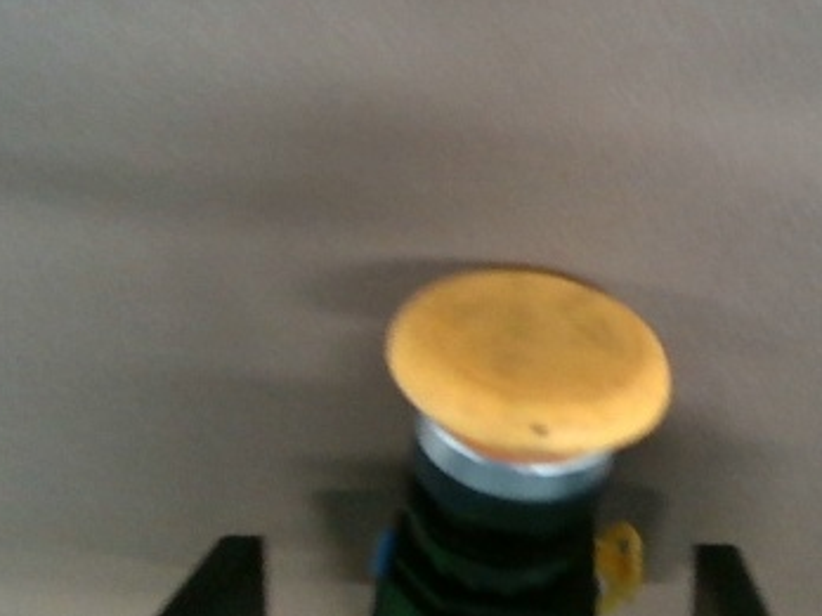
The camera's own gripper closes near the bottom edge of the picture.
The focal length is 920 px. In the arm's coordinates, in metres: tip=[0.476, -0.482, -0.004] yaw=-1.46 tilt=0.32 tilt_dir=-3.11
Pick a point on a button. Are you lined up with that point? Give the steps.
Button: pixel (527, 378)
Where the gripper would land: (479, 610)
Offset right in the picture ≈ 0.011 m
Offset up in the picture ≈ 0.061 m
Picture right, in the arm's axes = (cos(yaw), sin(yaw)) = (cos(-1.46), sin(-1.46)) = (0.111, -0.994)
Picture up, in the arm's axes = (-sin(yaw), cos(yaw)) = (0.994, 0.111)
Move = offset right × picture right + offset up × picture up = 0.011 × (0.111, -0.994) + 0.061 × (0.994, 0.111) = (0.062, -0.004) m
Target = tip + move = (0.476, -0.482) + (0.062, -0.004) = (0.538, -0.486) m
Length of the move = √(0.062² + (-0.004)²) = 0.062 m
Lined up (within 0.02 m)? 0.062 ≥ 0.02, so no
